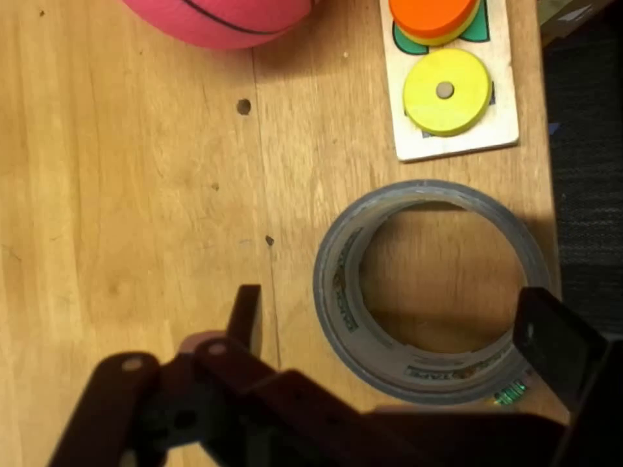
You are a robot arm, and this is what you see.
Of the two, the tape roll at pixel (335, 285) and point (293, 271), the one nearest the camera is the tape roll at pixel (335, 285).
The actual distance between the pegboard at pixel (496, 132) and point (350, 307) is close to 0.10m.
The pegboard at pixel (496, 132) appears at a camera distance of 0.21m.
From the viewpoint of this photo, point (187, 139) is 0.29m away.
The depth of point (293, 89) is 0.26m.
